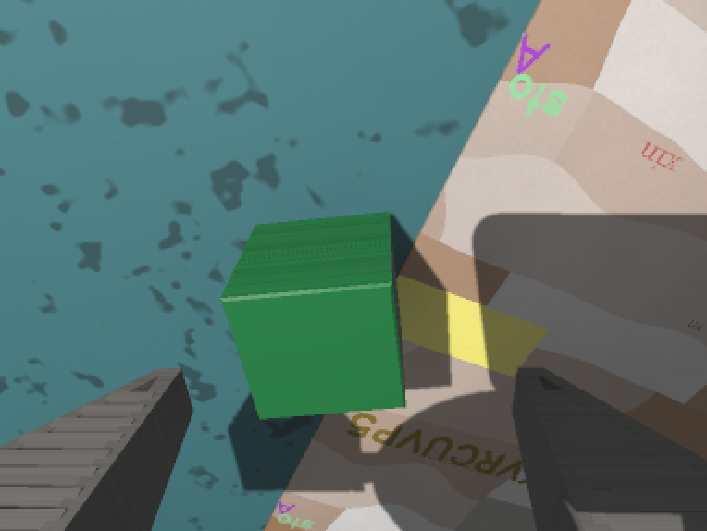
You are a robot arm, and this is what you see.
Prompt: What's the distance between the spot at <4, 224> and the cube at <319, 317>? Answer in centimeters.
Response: About 8.4 centimeters apart.

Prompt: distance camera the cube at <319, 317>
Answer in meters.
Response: The cube at <319, 317> sits about 0.094 meters away.

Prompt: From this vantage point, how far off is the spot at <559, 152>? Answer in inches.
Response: The depth is 4.3 inches.

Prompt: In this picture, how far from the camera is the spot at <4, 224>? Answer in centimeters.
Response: 12.5 centimeters, roughly.

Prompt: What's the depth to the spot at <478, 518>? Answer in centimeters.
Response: 17.5 centimeters from the camera.

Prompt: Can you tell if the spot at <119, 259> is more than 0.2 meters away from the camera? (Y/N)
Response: N

